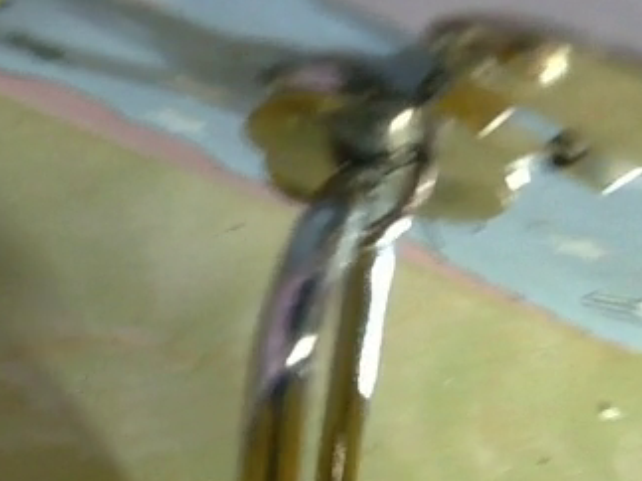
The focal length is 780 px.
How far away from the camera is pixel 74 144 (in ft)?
0.298

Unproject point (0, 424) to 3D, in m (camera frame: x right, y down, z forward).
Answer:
(-0.036, 0.021, 0.087)

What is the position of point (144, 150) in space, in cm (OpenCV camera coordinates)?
(-2.2, -1.1, 9.5)

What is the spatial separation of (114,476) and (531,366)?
6.5cm

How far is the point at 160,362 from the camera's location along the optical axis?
0.095 metres

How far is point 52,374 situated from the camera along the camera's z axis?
0.293 ft

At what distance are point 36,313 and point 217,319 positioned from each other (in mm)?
22

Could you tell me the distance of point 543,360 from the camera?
0.406ft

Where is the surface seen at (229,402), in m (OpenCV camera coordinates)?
(-0.012, 0.021, 0.099)

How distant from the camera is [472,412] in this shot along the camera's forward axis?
0.117 m

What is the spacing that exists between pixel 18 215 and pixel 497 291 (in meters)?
0.069

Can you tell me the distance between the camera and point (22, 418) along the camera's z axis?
0.288ft

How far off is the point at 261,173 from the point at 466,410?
47 millimetres

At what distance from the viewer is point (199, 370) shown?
0.098m

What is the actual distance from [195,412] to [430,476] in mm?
37

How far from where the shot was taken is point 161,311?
0.096 m

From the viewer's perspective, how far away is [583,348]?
128mm
